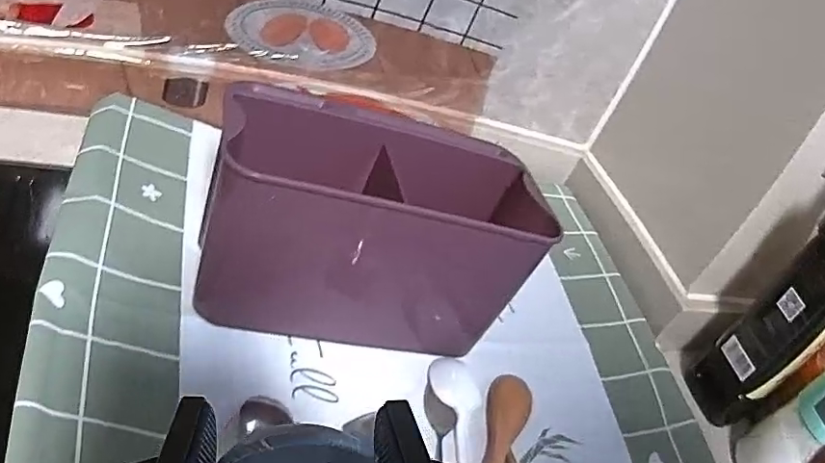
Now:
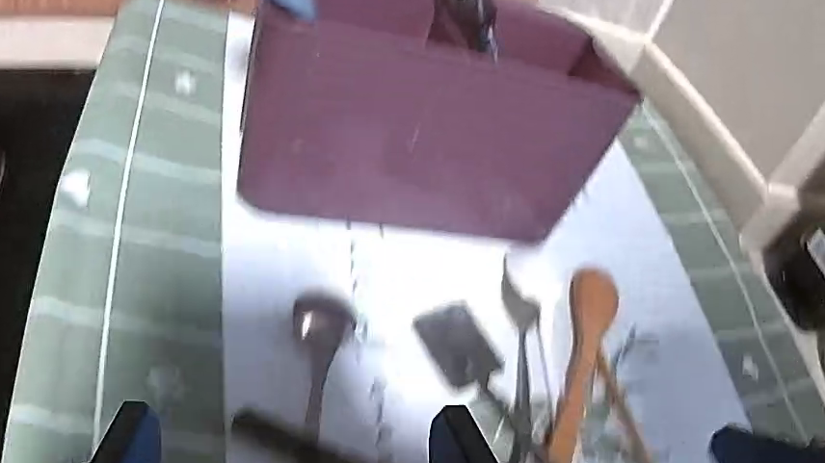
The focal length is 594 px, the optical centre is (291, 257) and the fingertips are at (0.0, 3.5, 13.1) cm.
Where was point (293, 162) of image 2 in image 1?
[245, 273]
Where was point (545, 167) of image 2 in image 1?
[469, 294]
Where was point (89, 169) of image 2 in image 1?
[64, 276]
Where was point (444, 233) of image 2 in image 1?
[375, 347]
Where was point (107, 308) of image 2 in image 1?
[80, 408]
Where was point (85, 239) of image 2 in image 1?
[61, 341]
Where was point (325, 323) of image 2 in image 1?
[266, 425]
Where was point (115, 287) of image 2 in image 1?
[87, 389]
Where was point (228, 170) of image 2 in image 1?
[187, 278]
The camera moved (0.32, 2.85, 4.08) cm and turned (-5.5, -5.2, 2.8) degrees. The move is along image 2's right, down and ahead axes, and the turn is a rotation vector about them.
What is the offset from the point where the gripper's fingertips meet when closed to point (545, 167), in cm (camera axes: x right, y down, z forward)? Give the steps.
In image 1: (469, 294)
Lens distortion: too large to triangulate
Depth ≈ 27.1 cm
Right of the camera ≈ 12.5 cm
Down from the camera ≈ -4.5 cm
From the fingertips = (right, down, depth) − fingertips = (12.5, -4.5, 27.1) − (0.0, 3.5, 13.1) = (12.5, -8.0, 14.0) cm
Is that point where the fingertips would close? no
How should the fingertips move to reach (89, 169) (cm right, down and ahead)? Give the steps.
In image 1: (64, 276)
Lens distortion: too large to triangulate
Depth ≈ 27.3 cm
Right of the camera ≈ -9.8 cm
Down from the camera ≈ -4.2 cm
From the fingertips = (right, down, depth) − fingertips = (-9.8, -4.2, 27.3) − (0.0, 3.5, 13.1) = (-9.8, -7.7, 14.2) cm
Is that point where the fingertips would close? no
